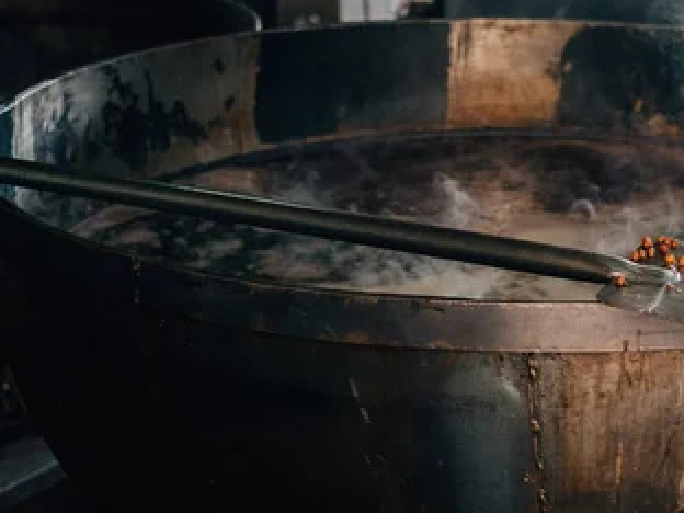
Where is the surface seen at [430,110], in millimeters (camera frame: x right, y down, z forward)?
(253, -416, 3434)

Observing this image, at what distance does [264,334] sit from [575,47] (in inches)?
82.2

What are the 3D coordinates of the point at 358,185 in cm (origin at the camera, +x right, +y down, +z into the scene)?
(4, -18, 303)

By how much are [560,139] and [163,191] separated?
1986mm

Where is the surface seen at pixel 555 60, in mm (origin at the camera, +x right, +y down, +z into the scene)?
(607, -558, 3394)

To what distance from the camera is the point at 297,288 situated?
4.95 feet

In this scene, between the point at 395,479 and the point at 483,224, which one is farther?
the point at 483,224

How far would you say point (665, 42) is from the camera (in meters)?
3.24

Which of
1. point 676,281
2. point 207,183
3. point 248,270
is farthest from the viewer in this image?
point 207,183

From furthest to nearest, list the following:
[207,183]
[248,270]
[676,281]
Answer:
[207,183] → [248,270] → [676,281]

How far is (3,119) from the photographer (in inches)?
93.0

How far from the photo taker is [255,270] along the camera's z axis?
254cm

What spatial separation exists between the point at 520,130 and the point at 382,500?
2.02 meters

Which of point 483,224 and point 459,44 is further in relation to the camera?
point 459,44

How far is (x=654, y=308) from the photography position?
1.37 metres

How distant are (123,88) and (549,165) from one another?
111 cm

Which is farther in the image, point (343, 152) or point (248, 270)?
point (343, 152)

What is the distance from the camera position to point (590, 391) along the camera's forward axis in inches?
57.9

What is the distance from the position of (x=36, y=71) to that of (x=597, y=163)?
207cm

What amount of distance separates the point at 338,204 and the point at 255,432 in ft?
4.36

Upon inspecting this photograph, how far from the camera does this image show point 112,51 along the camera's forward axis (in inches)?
163

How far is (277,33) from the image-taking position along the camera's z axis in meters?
3.24

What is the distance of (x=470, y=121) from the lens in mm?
3455
